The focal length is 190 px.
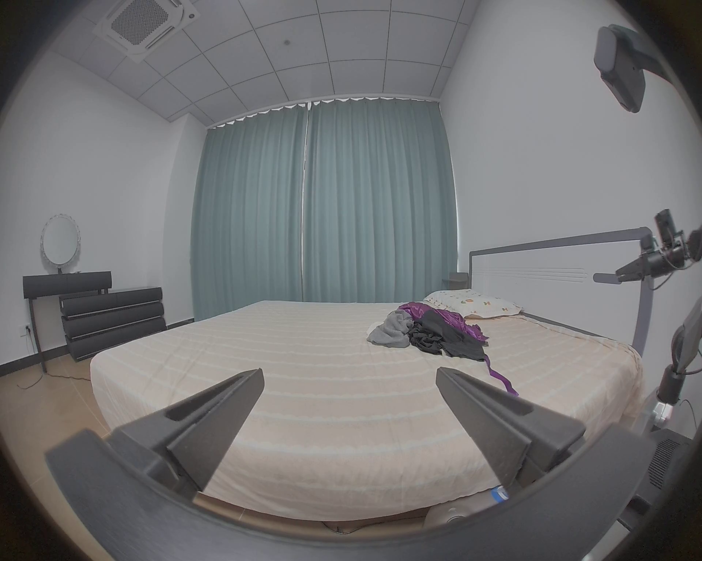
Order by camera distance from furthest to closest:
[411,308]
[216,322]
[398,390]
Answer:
1. [216,322]
2. [411,308]
3. [398,390]

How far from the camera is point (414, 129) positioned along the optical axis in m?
1.829

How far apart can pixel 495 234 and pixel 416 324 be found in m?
1.137

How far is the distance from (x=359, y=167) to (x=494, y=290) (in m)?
1.791

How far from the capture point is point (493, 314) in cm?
95.3

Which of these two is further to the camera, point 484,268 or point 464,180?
point 464,180

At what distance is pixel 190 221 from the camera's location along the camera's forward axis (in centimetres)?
204.5

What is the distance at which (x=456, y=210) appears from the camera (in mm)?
1848

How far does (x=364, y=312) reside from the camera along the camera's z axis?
129.0 centimetres

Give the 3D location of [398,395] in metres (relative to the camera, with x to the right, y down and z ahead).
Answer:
(0.116, 0.275, 0.404)

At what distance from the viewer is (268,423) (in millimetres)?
303

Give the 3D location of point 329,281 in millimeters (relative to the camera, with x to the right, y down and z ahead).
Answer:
(-216, 14, 2011)

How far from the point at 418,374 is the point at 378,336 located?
0.832 feet

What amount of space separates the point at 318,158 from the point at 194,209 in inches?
71.68

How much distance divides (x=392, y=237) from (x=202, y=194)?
8.486 ft

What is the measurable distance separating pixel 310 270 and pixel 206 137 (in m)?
2.709

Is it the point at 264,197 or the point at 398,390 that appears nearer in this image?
the point at 398,390

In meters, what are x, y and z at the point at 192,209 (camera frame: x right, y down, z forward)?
(-2.173, -0.984, 2.046)

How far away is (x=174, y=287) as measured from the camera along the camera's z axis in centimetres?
186.6

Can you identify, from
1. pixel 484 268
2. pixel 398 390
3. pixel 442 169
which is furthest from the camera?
pixel 442 169

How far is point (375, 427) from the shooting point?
0.307 metres

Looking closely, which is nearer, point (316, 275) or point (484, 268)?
point (484, 268)

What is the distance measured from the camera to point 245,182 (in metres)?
2.000
